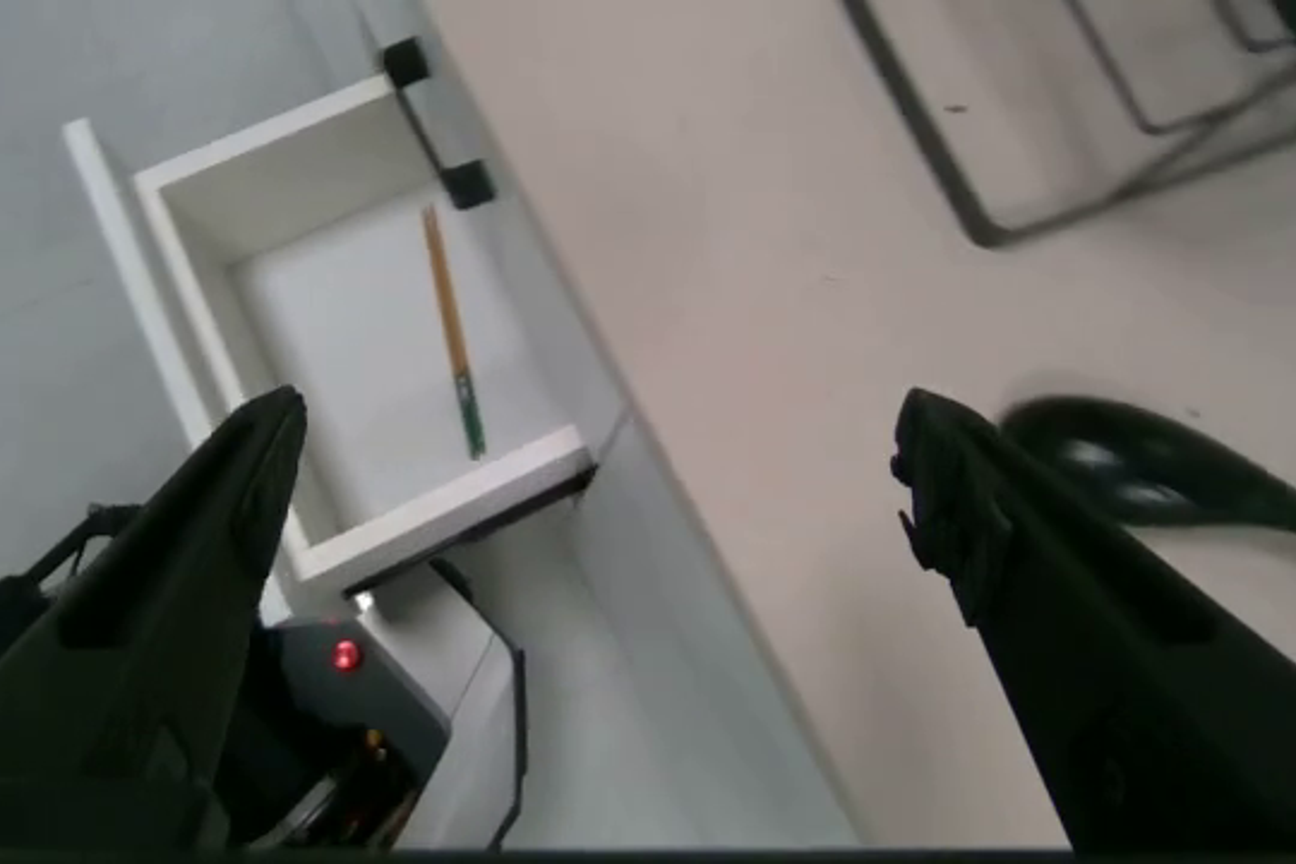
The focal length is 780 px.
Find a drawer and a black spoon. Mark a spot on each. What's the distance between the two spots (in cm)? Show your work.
Drawer: at (260, 229), depth ≈ 67.0 cm
Black spoon: at (1141, 464), depth ≈ 23.2 cm
Gap across the image ≈ 46.7 cm
Depth gap = 67.0 - 23.2 = 43.8 cm
Total distance = √(gap across the image² + depth gap²) = √(46.7² + 43.8²) = 64.0 cm
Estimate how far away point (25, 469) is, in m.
1.01
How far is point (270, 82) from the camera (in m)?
1.10
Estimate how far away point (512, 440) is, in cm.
67.2
